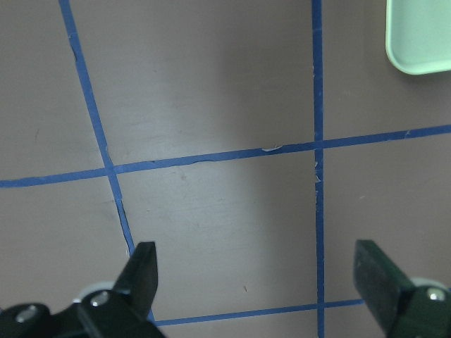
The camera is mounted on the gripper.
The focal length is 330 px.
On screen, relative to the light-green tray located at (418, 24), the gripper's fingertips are lower.
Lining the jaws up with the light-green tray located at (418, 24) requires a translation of 0.171 m right and 0.144 m up.
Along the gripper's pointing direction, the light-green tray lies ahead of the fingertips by 0.206 m.
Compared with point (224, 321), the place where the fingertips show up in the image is higher.
